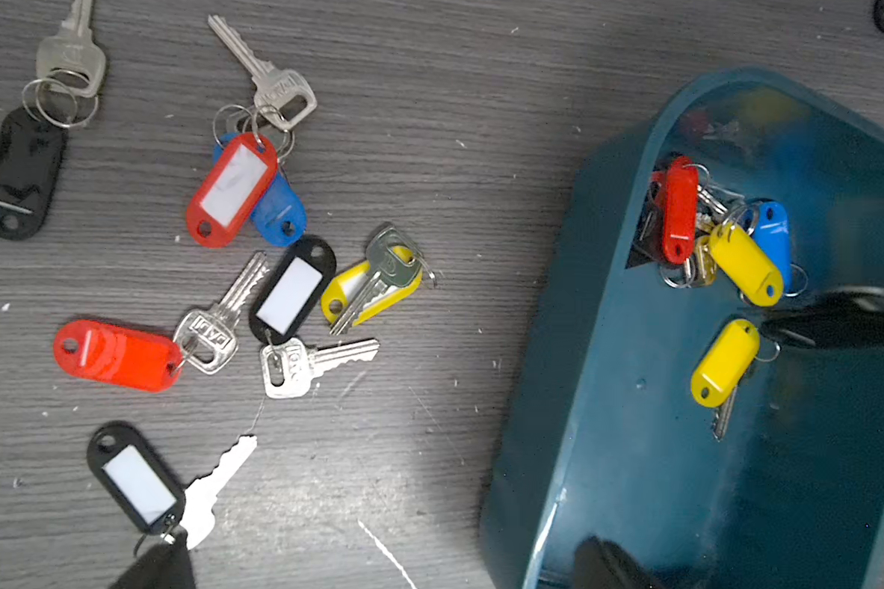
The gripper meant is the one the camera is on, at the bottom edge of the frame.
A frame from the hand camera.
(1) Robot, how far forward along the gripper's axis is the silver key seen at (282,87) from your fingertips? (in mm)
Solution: 163 millimetres
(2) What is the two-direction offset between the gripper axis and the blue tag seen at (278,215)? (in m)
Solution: 0.038 metres to the left; 0.020 metres up
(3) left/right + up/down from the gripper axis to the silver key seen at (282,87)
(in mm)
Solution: 37 millimetres to the left; 65 millimetres up
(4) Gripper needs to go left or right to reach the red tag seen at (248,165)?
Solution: left
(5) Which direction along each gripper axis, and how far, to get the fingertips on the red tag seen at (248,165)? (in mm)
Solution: 49 millimetres to the left; 40 millimetres up; 140 millimetres forward
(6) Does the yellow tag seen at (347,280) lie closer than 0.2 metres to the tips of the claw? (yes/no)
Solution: yes
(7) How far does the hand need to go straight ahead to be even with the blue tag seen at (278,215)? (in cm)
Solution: 13.9 centimetres
